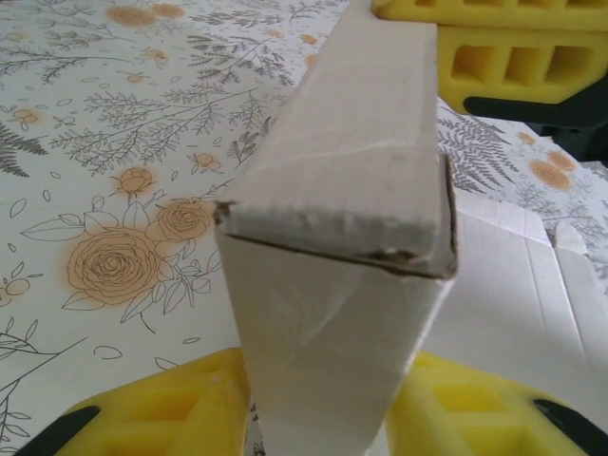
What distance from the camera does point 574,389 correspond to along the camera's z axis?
19.5 cm

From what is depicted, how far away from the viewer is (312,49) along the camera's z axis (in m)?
0.384

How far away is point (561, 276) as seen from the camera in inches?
9.92

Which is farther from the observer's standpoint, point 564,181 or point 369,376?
point 564,181

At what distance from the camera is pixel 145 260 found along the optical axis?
0.588 ft

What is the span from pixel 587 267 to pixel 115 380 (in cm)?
30.7

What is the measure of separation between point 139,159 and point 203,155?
3.9 cm

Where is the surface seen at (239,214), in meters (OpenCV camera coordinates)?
(-0.008, -0.002, 0.044)

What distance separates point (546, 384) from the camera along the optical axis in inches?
7.59

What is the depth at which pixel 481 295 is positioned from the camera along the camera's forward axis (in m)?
0.221

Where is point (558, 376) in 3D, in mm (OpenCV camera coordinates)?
(135, 80, 197)

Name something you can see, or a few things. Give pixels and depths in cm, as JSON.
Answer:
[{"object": "flowered tablecloth", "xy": [123, 143], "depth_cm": 22.5}, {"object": "paper box", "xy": [342, 189], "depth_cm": 4.6}]

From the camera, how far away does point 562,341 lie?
0.214 metres

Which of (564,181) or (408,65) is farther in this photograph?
(564,181)

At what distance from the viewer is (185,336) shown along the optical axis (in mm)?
161

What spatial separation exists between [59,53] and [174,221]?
0.588 ft

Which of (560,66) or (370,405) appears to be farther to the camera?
(560,66)

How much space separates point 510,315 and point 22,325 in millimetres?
245
